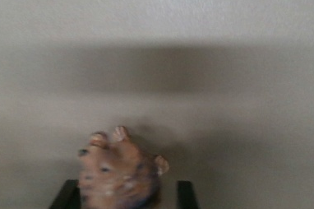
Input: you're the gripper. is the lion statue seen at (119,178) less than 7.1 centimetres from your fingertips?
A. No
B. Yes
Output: B
